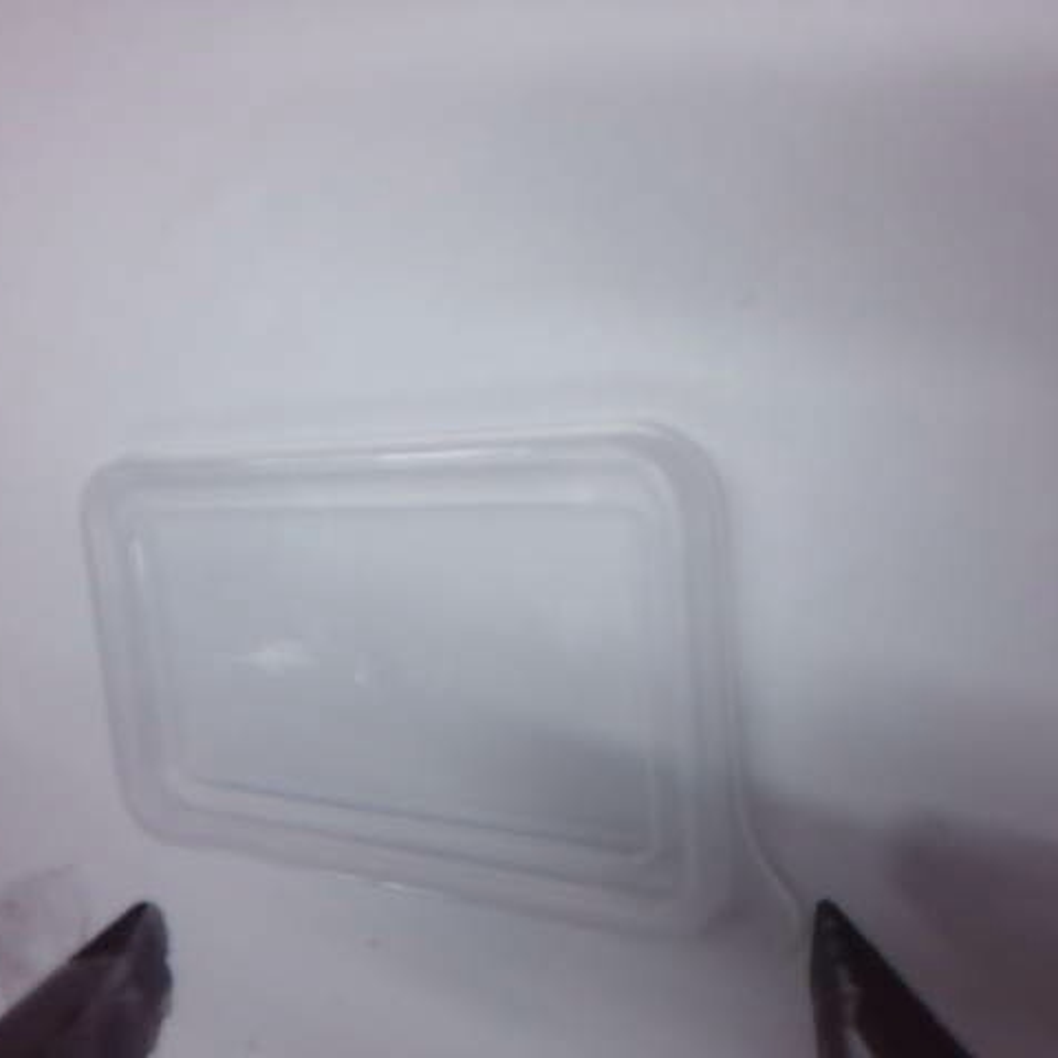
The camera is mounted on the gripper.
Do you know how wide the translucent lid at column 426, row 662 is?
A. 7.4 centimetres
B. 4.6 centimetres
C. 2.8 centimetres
A. 7.4 centimetres
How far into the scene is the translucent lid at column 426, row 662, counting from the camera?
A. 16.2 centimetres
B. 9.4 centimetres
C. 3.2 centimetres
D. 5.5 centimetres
A. 16.2 centimetres
